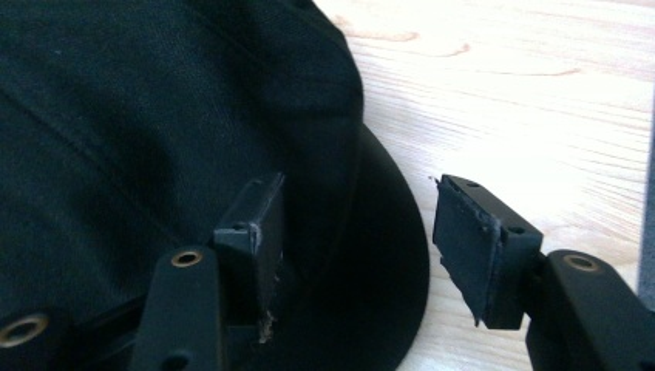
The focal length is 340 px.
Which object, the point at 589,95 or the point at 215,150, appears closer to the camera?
the point at 215,150

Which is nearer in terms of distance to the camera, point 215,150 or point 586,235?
point 215,150

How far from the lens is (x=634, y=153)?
18.5 centimetres

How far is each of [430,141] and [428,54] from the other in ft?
0.195

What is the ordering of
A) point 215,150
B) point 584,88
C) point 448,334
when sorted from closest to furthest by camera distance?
point 215,150, point 448,334, point 584,88

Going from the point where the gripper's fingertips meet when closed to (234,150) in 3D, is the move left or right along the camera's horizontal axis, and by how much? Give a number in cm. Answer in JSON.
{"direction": "left", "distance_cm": 4.9}

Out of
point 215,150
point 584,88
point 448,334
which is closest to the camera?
point 215,150

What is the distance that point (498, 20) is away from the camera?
215mm

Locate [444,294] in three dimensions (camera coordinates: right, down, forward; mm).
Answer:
(61, 57, 175)

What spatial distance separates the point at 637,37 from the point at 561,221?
127 mm

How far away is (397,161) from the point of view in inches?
7.71

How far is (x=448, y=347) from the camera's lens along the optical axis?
0.169 m

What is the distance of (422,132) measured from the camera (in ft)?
0.654

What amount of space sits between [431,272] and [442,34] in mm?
150

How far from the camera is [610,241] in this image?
17.4 centimetres

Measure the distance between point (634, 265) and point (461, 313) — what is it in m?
0.091

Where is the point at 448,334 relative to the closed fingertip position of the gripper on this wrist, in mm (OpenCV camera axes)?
(53, 70, 58)

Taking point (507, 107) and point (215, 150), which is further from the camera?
point (507, 107)

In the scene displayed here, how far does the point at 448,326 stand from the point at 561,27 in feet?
0.642

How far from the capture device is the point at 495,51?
20.9cm

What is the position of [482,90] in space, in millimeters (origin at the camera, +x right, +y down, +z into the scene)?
(94, -57, 203)

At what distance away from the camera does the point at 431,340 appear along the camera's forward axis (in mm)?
170

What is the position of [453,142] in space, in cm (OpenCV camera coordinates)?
(7.4, -2.5, 19.6)

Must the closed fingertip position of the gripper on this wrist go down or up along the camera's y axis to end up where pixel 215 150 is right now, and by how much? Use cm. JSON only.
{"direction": "up", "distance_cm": 2.1}

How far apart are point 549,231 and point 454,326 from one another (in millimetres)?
72

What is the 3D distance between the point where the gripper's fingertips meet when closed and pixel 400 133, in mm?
102

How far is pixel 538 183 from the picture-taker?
0.186m
